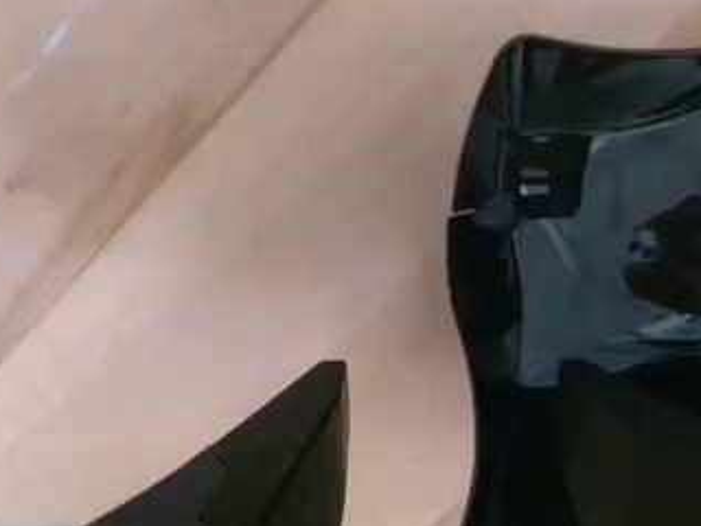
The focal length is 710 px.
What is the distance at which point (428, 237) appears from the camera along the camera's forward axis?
0.450ft

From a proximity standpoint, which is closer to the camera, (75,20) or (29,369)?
(75,20)

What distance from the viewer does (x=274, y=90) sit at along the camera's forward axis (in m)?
0.125

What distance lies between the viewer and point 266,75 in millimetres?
124

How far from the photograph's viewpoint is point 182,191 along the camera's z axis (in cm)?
13.0

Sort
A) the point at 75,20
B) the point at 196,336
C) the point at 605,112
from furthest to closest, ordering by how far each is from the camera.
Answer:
the point at 196,336 → the point at 75,20 → the point at 605,112

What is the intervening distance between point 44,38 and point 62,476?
8.8 cm

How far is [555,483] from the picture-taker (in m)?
0.109

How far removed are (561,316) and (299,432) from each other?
0.145 feet

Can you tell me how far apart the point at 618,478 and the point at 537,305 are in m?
0.028

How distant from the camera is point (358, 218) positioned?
0.441 ft

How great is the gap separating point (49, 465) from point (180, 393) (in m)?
0.033

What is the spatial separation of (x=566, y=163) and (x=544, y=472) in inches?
1.90

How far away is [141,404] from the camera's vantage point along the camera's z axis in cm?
14.6

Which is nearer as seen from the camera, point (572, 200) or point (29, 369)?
point (572, 200)

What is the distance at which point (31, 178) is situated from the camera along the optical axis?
0.419ft

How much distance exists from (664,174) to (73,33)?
0.095 metres

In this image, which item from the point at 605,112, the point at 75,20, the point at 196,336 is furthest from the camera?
the point at 196,336

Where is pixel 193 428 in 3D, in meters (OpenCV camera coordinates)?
(-0.032, 0.035, 0.150)

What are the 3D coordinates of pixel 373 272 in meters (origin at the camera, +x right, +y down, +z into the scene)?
(0.005, 0.002, 0.139)

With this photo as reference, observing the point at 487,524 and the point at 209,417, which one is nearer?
the point at 487,524

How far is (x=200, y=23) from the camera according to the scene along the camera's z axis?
0.120 meters

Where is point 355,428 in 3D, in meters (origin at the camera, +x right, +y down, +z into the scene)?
(0.001, 0.036, 0.153)
